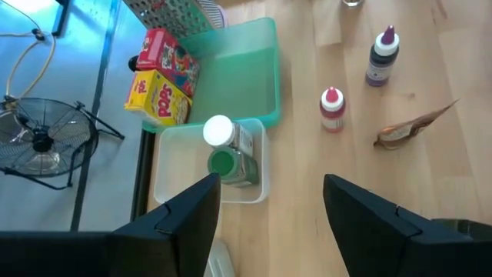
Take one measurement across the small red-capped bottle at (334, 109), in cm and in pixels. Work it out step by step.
Real size ≈ 3.1 cm
Opposite edges: (320, 109), (344, 109)
Size in pixels = 344 - 320 = 24 px
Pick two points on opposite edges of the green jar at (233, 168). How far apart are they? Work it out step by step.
Real size ≈ 4.7 cm
Opposite edges: (229, 184), (239, 151)
Size in pixels = √((239 - 229)² + (184 - 151)²) = 34 px
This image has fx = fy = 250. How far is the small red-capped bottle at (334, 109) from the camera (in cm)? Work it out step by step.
Distance = focal length × real size / size in pixels = 250 × 3.1 / 24 = 32.3 cm
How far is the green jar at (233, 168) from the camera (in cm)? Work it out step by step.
Distance = focal length × real size / size in pixels = 250 × 4.7 / 34 = 34.6 cm
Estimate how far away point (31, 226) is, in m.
1.734
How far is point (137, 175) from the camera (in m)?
0.486
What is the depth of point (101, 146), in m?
1.729
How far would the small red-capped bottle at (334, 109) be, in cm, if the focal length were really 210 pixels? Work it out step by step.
Distance = focal length × real size / size in pixels = 210 × 3.1 / 24 = 27.1 cm
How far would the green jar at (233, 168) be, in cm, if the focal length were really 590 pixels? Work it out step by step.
Distance = focal length × real size / size in pixels = 590 × 4.7 / 34 = 81.6 cm
